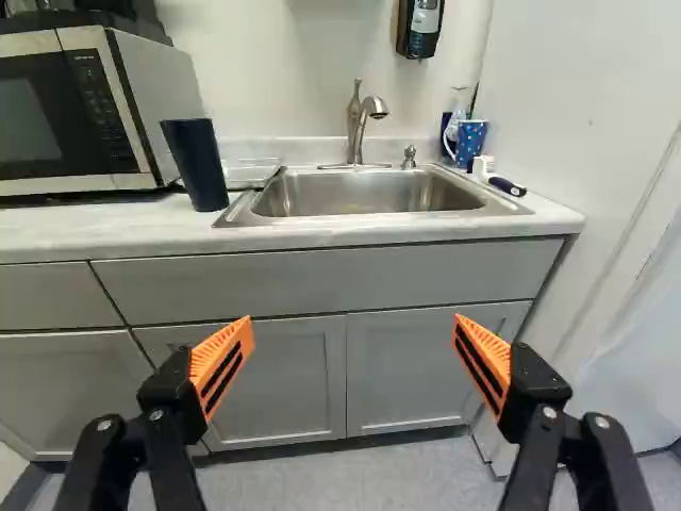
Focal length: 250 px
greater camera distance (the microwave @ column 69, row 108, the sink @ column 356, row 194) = The sink
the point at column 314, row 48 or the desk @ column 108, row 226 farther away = The point at column 314, row 48
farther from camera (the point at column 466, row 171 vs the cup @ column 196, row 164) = The point at column 466, row 171
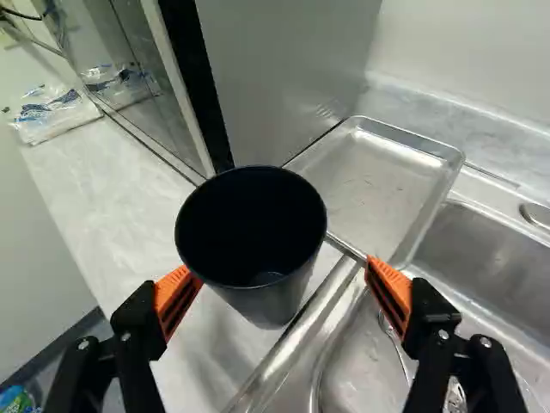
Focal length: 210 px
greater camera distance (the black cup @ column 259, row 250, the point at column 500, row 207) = The point at column 500, row 207
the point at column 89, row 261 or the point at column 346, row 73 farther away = The point at column 346, row 73
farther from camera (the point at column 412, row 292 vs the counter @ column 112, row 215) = The counter @ column 112, row 215
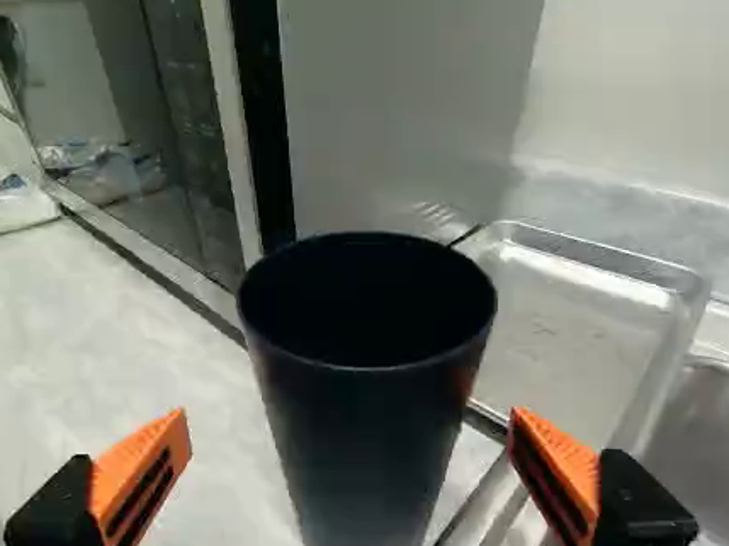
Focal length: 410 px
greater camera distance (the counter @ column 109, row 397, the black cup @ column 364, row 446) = The counter
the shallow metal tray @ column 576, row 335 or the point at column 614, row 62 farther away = The point at column 614, row 62
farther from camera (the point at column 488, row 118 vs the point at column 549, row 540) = The point at column 488, row 118
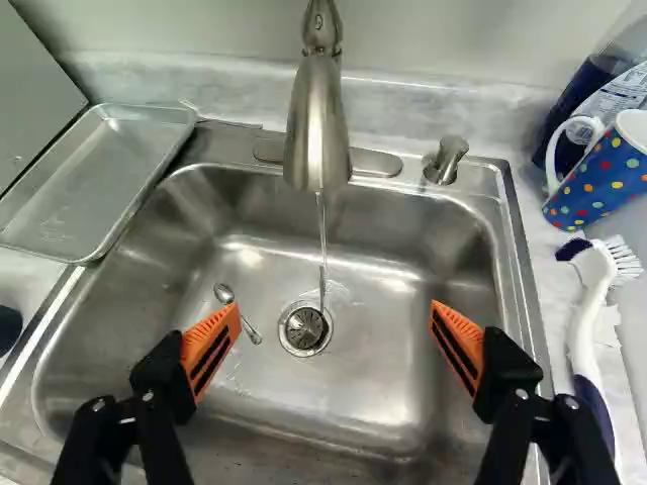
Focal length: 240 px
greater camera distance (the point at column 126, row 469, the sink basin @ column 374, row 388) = The sink basin @ column 374, row 388
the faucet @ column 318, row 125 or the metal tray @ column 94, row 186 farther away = The metal tray
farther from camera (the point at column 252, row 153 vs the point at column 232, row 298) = The point at column 232, row 298
